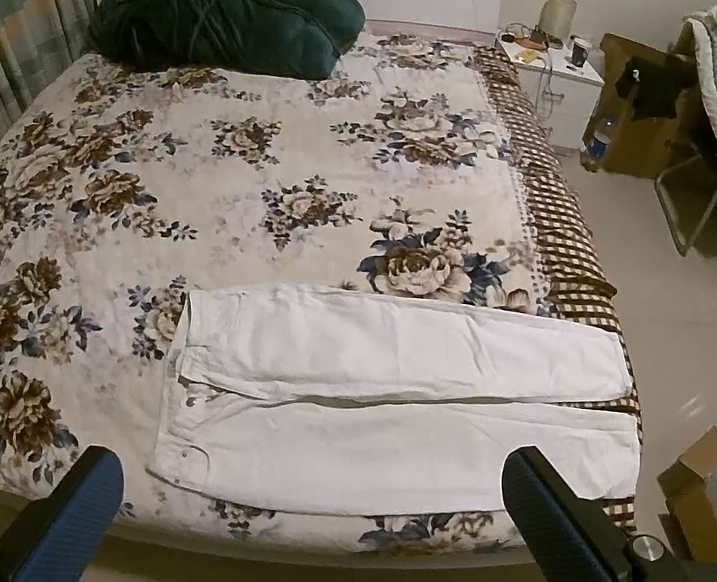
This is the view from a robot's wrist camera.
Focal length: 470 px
Q1. Point to the white pants, then give the depth in inches.
A1. <382, 398>, 26.9 inches

Q2. i need the depth for point <629, 56>
In inches, please.
A2. Maybe 60.2 inches.

Q3. Determine whether the bed at <231, 157> is positioned at a distance of less than 57 inches from the camera. Write 1 for yes and 0 for no.
A3. 1

Q4. what's the real distance point <421, 209> to the plush dark-green blanket at <224, 7>
In inches, please.
A4. Somewhere around 35.3 inches.

